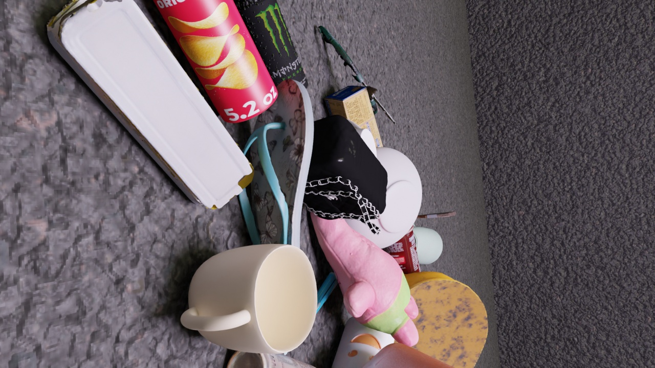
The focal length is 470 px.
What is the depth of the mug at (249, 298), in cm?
43.4
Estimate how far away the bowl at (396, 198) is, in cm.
77.5
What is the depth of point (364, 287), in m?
0.640
